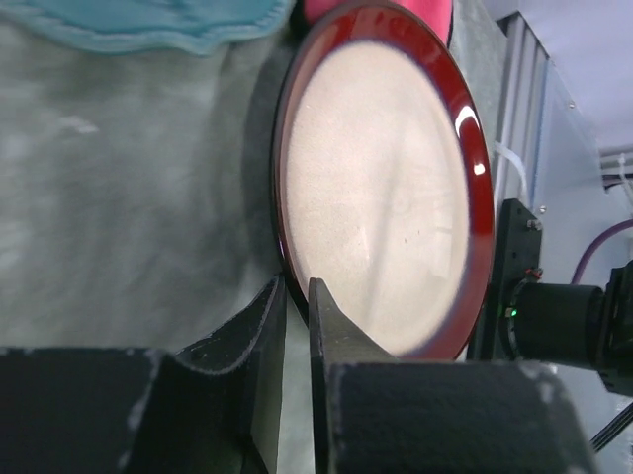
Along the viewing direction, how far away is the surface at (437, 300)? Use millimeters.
About 243 millimeters.
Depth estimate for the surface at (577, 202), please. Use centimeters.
Depth: 46.6 centimeters.
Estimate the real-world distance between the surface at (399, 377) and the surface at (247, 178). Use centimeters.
My estimate is 15.4 centimeters.
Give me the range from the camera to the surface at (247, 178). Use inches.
Roughly 6.9 inches from the viewpoint.
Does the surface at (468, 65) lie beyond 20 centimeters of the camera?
yep
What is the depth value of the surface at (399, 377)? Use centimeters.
It's 3.3 centimeters away.
